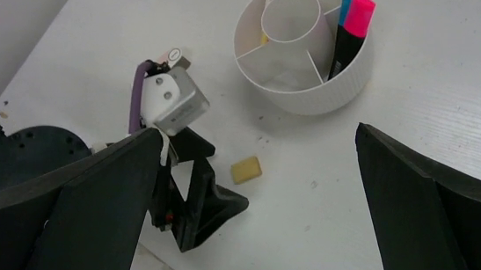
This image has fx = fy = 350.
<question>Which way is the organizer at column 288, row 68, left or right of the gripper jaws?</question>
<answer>right</answer>
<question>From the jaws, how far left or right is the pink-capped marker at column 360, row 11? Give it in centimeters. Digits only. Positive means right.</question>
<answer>+8.9</answer>
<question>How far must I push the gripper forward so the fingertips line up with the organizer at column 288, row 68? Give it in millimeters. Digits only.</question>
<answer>182</answer>
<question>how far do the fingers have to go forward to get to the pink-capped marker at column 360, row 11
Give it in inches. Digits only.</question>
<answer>7.0</answer>
